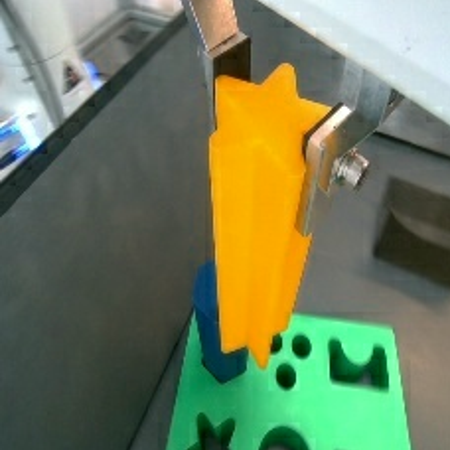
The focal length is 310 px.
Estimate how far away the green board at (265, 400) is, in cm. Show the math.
Actual size: about 22.7 cm
Edges: (178, 400), (401, 400)
Apparent size = 401 - 178 = 223 px
Depth = focal length * actual size / apparent size = 310 * 22.7 / 223 = 31.6 cm
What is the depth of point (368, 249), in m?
0.469
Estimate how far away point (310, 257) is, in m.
0.460
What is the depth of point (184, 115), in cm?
44.4
